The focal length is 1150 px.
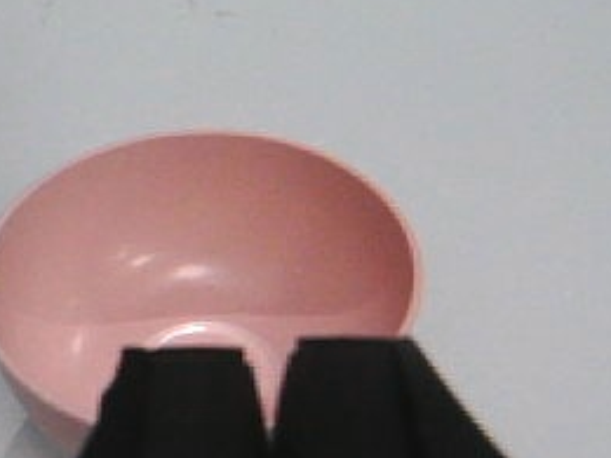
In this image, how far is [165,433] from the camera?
9.6 centimetres

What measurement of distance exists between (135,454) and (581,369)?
330 mm

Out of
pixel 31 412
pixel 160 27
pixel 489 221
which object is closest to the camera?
pixel 31 412

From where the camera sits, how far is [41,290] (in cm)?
36.8

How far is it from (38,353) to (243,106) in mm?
192

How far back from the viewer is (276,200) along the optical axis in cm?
40.5

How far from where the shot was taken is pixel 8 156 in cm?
48.7

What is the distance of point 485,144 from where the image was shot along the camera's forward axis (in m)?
0.502

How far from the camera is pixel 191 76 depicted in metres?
0.538

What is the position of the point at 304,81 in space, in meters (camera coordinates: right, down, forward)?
(0.000, -0.069, 0.536)

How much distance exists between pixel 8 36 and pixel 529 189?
26.5 centimetres

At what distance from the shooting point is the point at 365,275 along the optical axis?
1.258 ft

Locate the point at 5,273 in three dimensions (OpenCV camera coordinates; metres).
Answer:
(-0.093, 0.014, 0.357)

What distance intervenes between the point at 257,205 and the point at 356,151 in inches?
3.91

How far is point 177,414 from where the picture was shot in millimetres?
98

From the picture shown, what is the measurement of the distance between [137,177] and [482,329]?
133 mm

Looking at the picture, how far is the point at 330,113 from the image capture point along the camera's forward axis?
0.517m

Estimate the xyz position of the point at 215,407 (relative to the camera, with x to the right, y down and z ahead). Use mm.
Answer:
(-8, 15, 100)

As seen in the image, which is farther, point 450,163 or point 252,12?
point 252,12

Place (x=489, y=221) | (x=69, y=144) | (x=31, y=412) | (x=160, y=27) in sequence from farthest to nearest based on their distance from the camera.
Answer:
(x=160, y=27) → (x=69, y=144) → (x=489, y=221) → (x=31, y=412)

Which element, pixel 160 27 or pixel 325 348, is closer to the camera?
pixel 325 348

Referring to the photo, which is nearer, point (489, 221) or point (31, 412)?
point (31, 412)

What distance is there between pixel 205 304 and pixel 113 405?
0.999ft
